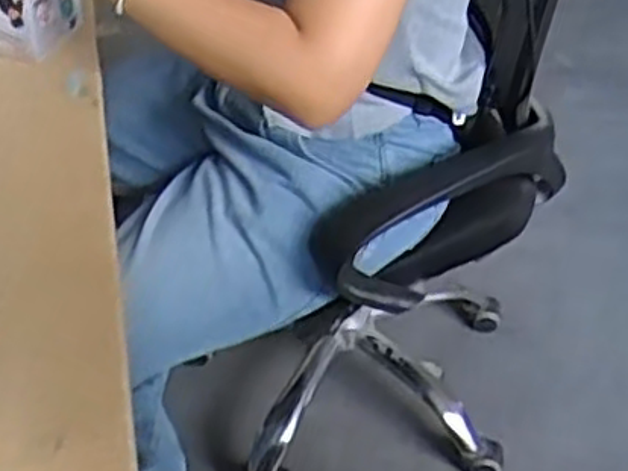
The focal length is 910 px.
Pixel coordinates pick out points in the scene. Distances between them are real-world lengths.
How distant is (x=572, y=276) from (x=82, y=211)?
125.0cm

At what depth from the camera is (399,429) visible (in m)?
1.434

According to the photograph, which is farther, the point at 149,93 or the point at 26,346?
the point at 149,93

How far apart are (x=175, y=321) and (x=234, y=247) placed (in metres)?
0.101

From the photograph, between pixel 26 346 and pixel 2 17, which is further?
pixel 2 17

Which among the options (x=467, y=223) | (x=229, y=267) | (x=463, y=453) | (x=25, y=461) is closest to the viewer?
(x=25, y=461)

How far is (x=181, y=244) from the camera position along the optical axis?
93.7 cm

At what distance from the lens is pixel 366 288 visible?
980mm

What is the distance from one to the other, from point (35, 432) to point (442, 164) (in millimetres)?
597

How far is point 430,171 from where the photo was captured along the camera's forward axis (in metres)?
0.996

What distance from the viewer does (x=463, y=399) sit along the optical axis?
4.605ft

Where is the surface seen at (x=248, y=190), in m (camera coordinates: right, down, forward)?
(-0.069, -0.049, 0.970)

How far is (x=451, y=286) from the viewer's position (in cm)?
159.6

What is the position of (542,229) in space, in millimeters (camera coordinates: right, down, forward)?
(473, -14, 1880)

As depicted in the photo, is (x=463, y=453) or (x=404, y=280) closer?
(x=404, y=280)

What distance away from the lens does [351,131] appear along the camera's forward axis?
969 millimetres

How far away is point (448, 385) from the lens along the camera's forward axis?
4.628ft

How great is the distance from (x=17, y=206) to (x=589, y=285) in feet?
4.163

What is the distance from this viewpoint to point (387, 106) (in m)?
0.967

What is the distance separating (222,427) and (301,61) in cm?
99.0

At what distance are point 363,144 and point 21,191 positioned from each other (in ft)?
1.340

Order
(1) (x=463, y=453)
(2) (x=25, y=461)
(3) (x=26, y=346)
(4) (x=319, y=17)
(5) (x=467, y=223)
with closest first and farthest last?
1. (2) (x=25, y=461)
2. (3) (x=26, y=346)
3. (4) (x=319, y=17)
4. (5) (x=467, y=223)
5. (1) (x=463, y=453)

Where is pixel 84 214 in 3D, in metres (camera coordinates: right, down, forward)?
(-0.163, -0.016, 0.656)
